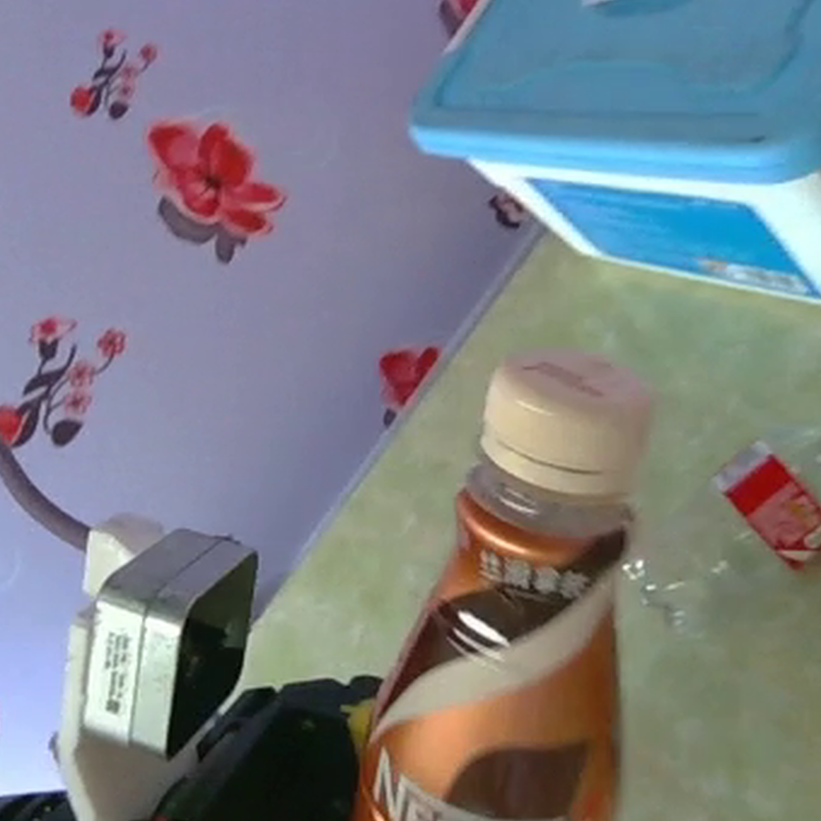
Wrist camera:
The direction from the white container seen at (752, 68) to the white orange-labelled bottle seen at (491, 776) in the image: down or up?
down
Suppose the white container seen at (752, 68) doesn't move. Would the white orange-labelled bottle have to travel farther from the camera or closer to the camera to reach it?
farther
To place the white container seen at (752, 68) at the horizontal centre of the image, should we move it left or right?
left
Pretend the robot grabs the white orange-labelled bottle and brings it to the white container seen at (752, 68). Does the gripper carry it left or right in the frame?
right
